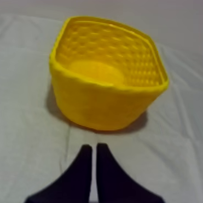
Input: Which object has the greater depth, the yellow basket at (99, 102) or the surface at (162, 107)?
Output: The surface at (162, 107) is further.
Input: Which object has the greater depth, the surface at (141, 83) or the surface at (187, 64)?
Output: The surface at (187, 64) is further.
Input: Which object has the greater depth, the surface at (92, 91) or the surface at (156, 112)?
Output: The surface at (156, 112) is further.
Input: Which object has the greater depth, the surface at (196, 145) or the surface at (82, 64)?
Output: The surface at (82, 64) is further.
Input: How far would I have to move to get from the surface at (196, 145) to the yellow basket at (99, 102) in a straight line, in inches?
Output: Just about 8.6in.
Input: If you stretched a string from the surface at (162, 107) straight to the surface at (156, 112), how long would it be, in inches?
Output: It comes to 0.9in.
